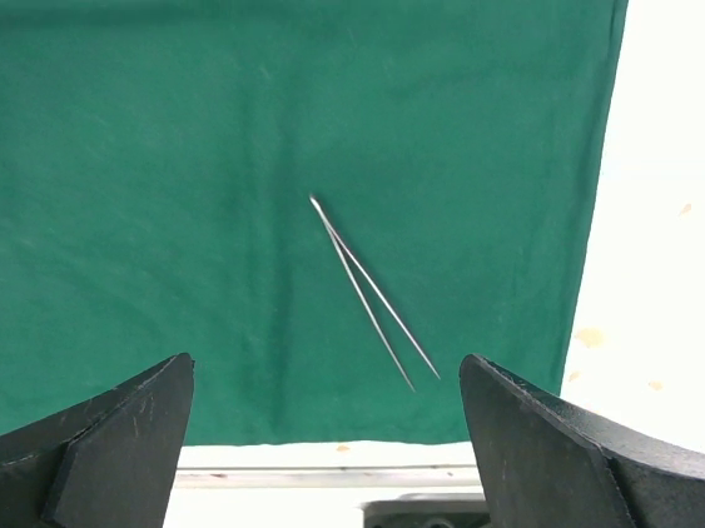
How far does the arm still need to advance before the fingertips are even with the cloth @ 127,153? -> About 14.4 cm.
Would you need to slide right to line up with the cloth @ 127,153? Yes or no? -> No.
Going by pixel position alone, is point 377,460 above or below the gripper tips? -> Below.
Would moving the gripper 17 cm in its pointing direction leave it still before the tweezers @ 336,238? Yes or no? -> No.
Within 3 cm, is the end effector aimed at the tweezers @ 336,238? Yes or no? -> No.
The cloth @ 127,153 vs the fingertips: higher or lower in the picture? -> Higher.
